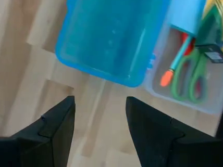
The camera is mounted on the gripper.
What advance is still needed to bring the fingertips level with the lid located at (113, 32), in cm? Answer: about 18.3 centimeters
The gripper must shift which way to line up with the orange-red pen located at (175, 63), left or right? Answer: right
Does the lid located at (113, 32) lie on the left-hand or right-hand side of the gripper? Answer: right
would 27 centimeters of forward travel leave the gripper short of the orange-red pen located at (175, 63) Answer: nope
